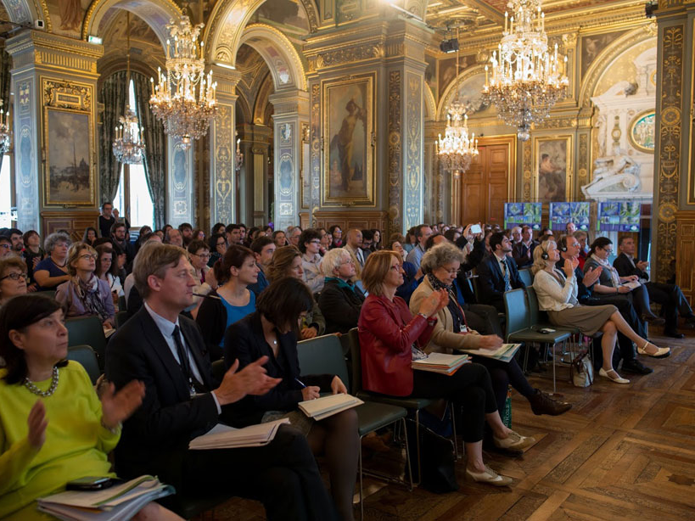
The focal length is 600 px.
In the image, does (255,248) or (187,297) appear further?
(255,248)

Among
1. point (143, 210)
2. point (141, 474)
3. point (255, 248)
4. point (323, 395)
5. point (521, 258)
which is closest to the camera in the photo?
point (141, 474)

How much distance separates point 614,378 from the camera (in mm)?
5454

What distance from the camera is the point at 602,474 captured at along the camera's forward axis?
3.51m

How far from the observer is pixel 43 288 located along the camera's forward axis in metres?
5.42

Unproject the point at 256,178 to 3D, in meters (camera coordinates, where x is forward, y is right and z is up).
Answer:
(21.00, -3.17, 2.86)

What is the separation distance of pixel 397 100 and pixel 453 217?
842 cm

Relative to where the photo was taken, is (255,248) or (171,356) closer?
(171,356)

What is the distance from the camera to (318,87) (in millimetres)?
10623

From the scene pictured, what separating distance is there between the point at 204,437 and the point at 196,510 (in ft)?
0.83

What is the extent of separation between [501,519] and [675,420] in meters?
2.19

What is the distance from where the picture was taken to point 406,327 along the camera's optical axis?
3.35 metres

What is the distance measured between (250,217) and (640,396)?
17.2 m

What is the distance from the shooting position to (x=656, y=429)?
424 cm

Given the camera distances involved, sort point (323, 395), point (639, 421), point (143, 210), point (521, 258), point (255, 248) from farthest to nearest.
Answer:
point (143, 210) → point (521, 258) → point (255, 248) → point (639, 421) → point (323, 395)

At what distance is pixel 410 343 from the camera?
335 cm

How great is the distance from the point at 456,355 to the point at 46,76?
378 inches

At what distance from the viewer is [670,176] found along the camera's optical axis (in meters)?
8.22

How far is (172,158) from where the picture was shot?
44.0ft

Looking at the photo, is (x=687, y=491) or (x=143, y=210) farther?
(x=143, y=210)

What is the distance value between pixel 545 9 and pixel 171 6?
880 centimetres

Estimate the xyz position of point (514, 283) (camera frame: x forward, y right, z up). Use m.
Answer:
(6.50, 1.80, -0.25)

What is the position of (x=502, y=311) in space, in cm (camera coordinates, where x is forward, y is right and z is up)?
(615, 158, -52)
